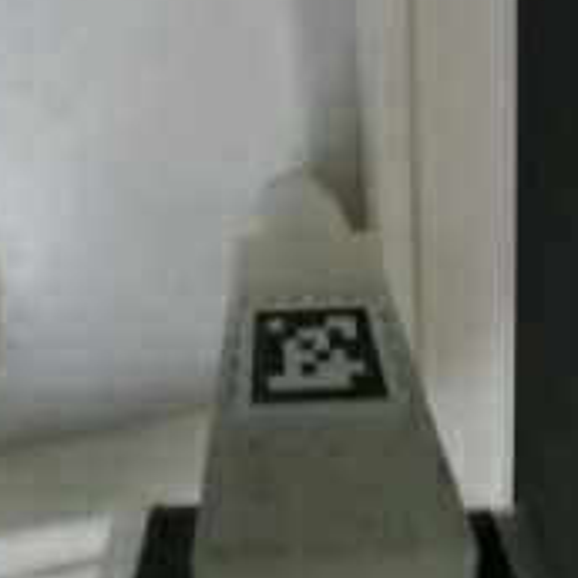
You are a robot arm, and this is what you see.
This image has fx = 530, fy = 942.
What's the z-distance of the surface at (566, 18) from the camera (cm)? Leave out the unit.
14.0
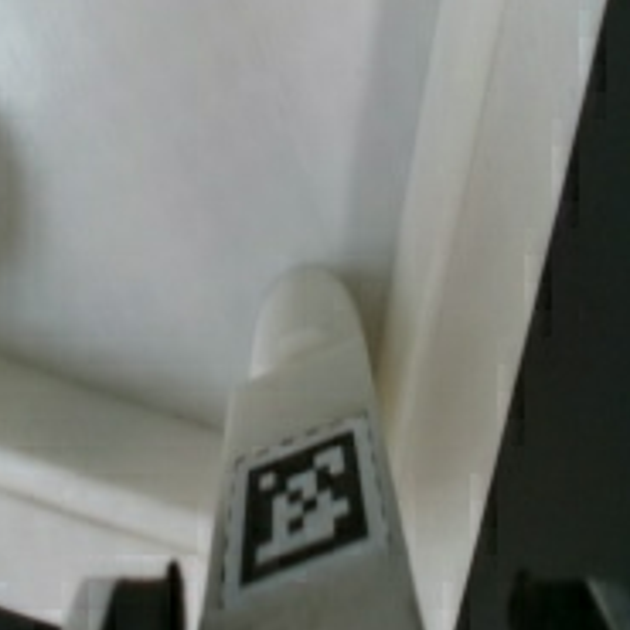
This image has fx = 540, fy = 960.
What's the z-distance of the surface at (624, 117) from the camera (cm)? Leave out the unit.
14.7
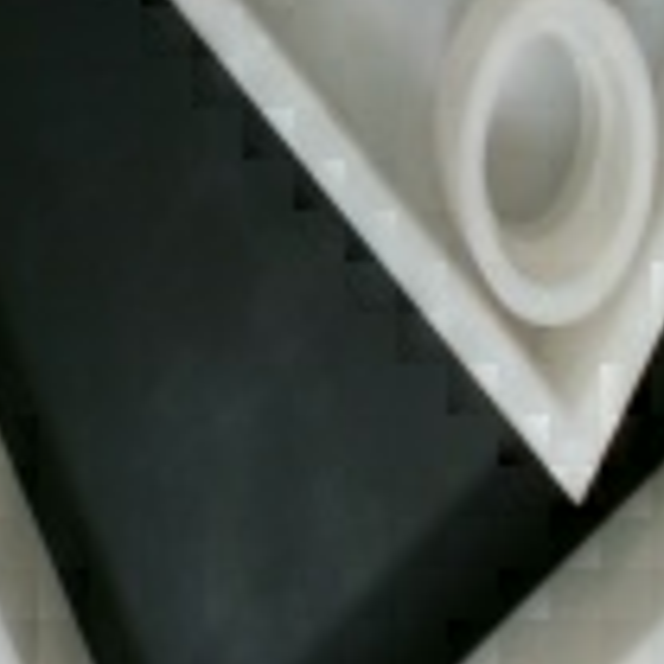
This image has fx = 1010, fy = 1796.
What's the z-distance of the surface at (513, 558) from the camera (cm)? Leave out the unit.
21.8
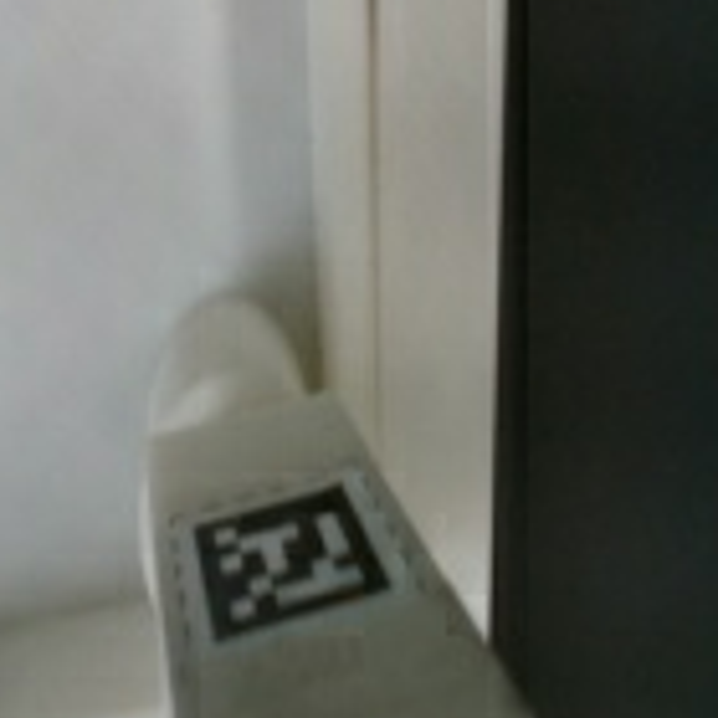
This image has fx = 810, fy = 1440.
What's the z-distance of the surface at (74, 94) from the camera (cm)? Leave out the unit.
15.0
